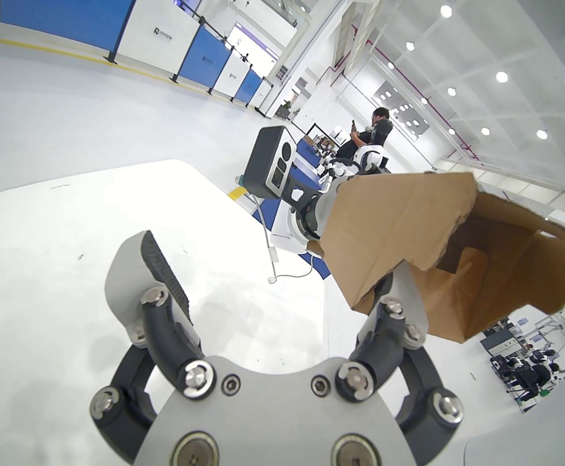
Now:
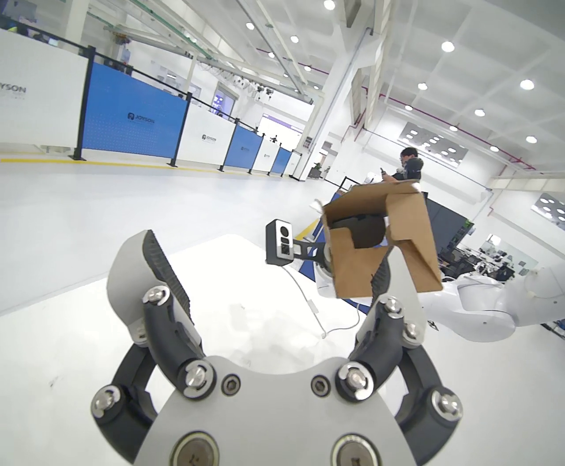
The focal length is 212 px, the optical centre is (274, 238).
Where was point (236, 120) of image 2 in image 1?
[202, 19]
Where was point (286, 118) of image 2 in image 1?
[262, 36]
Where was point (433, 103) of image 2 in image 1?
[414, 67]
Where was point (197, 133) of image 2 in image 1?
[148, 24]
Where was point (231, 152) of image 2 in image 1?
[189, 59]
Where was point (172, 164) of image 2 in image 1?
[110, 59]
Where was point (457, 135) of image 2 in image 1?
[425, 108]
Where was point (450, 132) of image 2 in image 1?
[420, 104]
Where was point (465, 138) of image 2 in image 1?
[430, 114]
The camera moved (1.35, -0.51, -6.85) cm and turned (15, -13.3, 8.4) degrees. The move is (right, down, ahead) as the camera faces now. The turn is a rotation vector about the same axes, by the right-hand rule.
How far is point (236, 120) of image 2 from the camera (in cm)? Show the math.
Same point in image 1: (202, 19)
Lens distortion: too large to triangulate
Depth by eye ≈ 431.6 cm
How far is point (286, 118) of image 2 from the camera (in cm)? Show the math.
Same point in image 1: (262, 36)
Lens distortion: too large to triangulate
Depth by eye ≈ 628.6 cm
